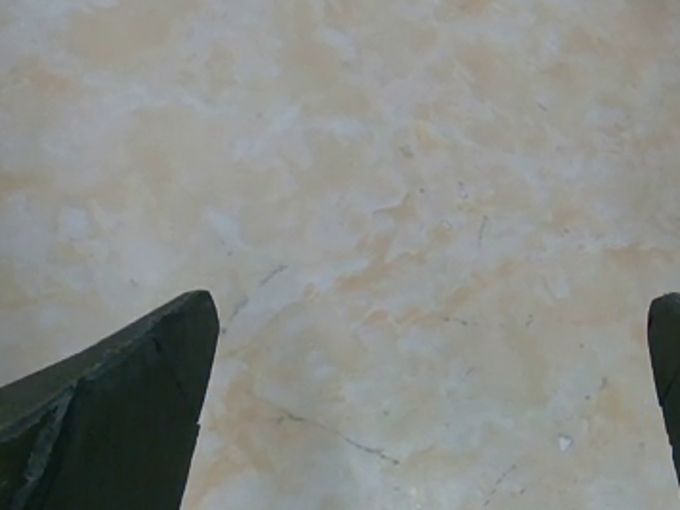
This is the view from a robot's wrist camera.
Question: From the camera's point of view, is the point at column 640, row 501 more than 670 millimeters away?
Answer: Nope.

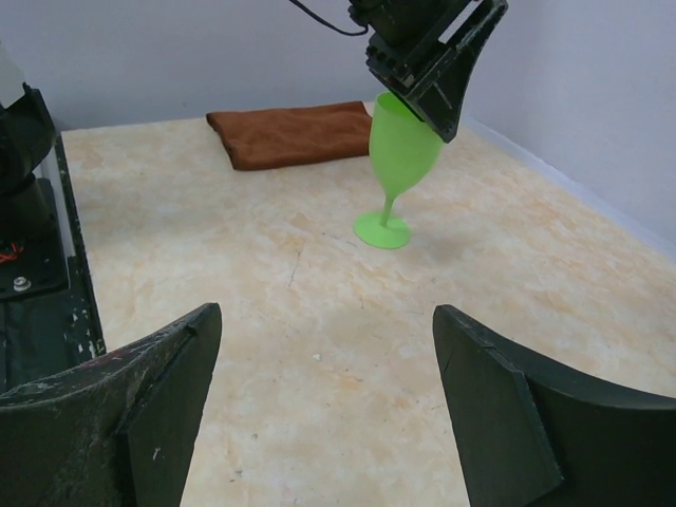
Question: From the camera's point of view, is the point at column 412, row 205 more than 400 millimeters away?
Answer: Yep.

